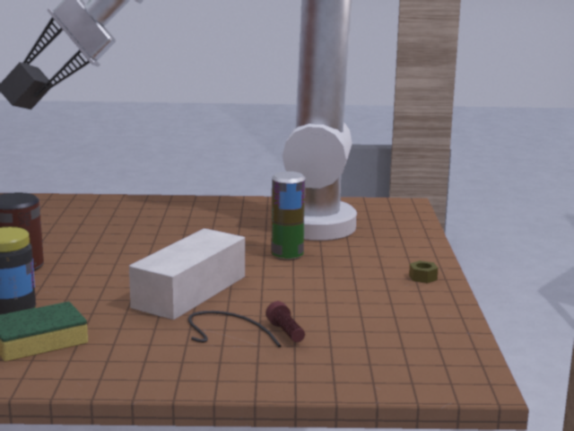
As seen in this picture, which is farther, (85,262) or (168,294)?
(85,262)

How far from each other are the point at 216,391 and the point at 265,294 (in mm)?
288

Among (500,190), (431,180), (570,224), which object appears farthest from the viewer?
(500,190)

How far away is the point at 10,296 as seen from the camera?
1236 millimetres

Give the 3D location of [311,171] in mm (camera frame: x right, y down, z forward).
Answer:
(41, -72, 1528)

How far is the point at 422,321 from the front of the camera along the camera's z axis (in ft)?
4.140

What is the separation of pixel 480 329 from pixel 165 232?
0.595 metres

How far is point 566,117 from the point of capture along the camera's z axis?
5583 mm

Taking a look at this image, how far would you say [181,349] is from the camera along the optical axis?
46.20 inches

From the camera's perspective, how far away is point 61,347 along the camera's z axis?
1.168 metres

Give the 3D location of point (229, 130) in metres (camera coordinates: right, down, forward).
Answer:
(-0.320, -0.469, 5.132)

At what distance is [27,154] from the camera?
15.042 feet

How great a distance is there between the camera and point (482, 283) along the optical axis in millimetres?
3105

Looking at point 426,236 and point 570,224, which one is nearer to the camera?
point 426,236

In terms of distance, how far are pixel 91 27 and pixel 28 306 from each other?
54.2cm

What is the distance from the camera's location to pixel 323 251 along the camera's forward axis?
4.956ft

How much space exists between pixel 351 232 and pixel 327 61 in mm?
295
